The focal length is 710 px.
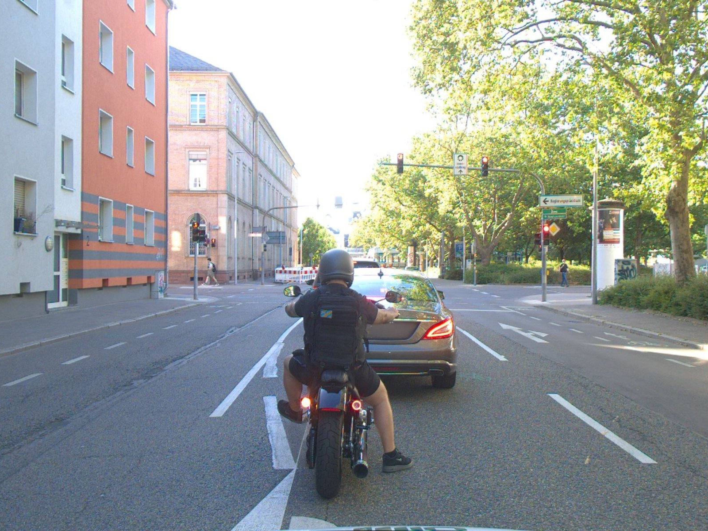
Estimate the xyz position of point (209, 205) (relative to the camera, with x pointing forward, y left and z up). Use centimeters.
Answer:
(4840, 974, 384)

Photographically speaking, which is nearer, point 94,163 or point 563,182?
point 94,163

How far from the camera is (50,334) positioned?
15210mm

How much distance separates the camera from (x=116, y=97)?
24.9m

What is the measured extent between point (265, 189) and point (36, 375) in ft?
187

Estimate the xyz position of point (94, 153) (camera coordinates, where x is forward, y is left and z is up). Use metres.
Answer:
(22.93, 8.24, 3.40)

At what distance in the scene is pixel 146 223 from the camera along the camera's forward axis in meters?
28.5

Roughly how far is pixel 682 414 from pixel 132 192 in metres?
22.8

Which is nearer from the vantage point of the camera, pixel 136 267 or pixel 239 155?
pixel 136 267

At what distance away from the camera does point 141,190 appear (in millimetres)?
27987

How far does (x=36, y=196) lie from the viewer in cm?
1890

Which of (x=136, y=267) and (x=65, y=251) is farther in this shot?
(x=136, y=267)

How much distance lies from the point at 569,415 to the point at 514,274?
4679cm

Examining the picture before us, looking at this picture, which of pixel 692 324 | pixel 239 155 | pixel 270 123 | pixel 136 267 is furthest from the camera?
pixel 270 123

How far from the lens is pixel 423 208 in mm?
70195

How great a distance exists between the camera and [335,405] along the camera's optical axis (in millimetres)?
4402

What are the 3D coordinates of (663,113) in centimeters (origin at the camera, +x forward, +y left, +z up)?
(1856, -815, 381)

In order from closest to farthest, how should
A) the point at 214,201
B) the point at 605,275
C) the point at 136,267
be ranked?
the point at 136,267
the point at 605,275
the point at 214,201

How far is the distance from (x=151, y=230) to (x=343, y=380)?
26.4 meters

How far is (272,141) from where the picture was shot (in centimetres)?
7142

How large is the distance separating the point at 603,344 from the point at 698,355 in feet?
6.33

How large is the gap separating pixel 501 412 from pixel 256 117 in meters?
55.8

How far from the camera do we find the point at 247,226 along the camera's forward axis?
57577 mm
